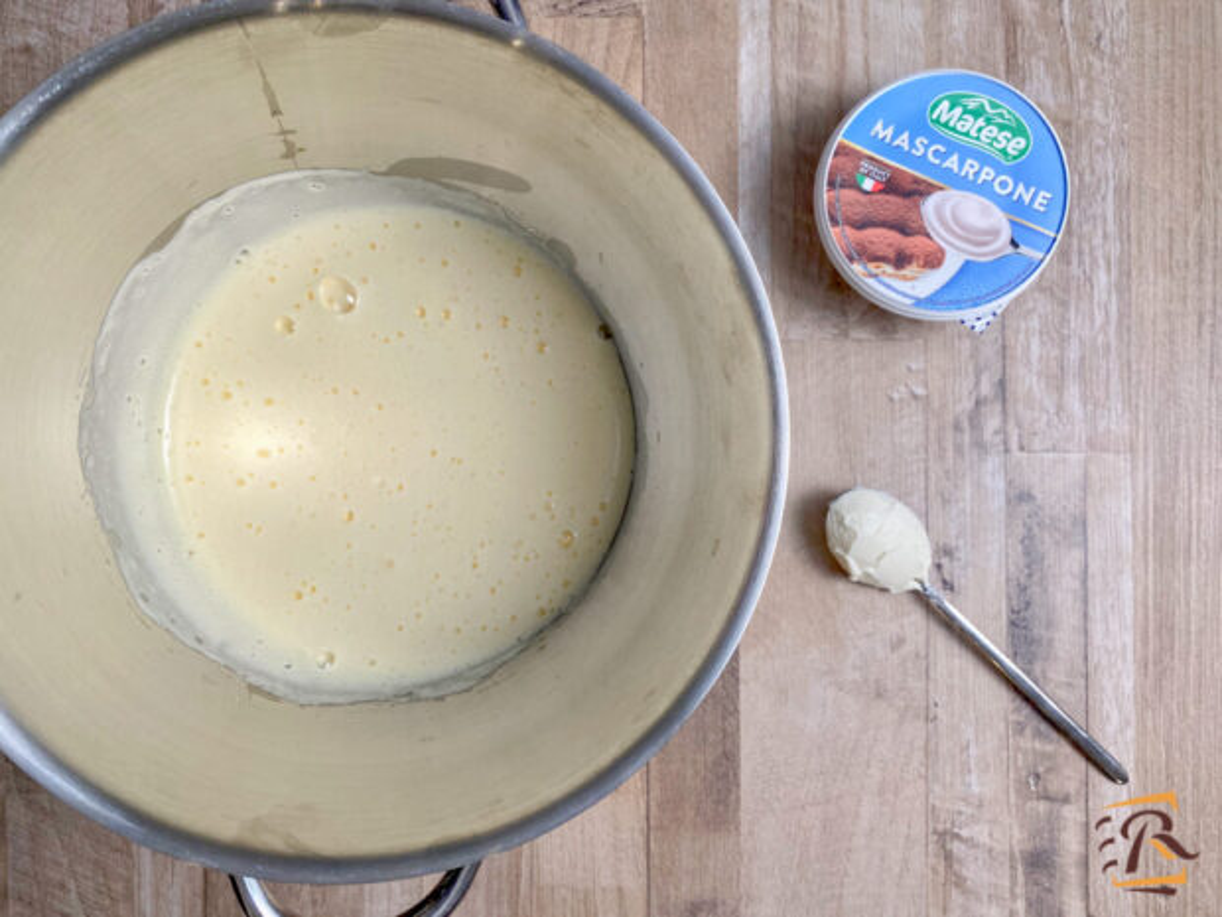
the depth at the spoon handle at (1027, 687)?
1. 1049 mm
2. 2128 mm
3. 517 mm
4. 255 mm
3

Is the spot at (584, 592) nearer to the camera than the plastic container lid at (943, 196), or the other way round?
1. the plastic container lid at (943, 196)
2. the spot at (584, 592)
2

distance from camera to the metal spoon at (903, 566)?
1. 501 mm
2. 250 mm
1

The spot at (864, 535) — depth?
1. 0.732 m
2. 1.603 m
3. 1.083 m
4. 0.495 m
4

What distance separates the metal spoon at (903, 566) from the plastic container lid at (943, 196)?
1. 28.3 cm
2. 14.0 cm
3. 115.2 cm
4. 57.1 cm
2

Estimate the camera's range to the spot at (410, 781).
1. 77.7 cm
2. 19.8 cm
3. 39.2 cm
3

